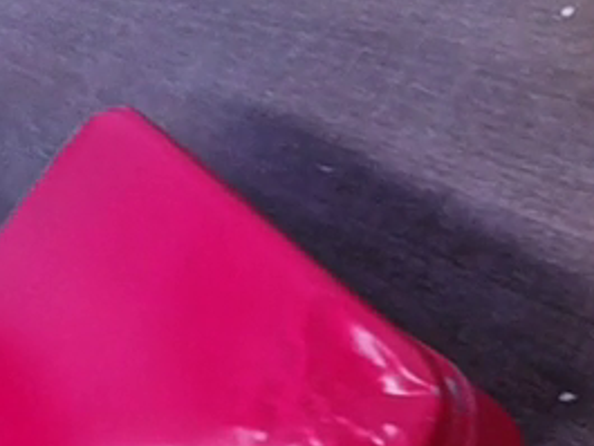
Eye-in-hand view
Relative to the camera, the point at (128, 59) sits at a depth of 39.7 centimetres.
As for the point at (418, 146) and the point at (54, 404), the farther away is the point at (418, 146).
From the viewpoint of this photo, the point at (39, 384) is 22.6 centimetres away.
Between the point at (175, 90) and the point at (518, 395), the object deeper in the scene is the point at (175, 90).
From the lens, the point at (166, 411) is about 19.5 centimetres away.
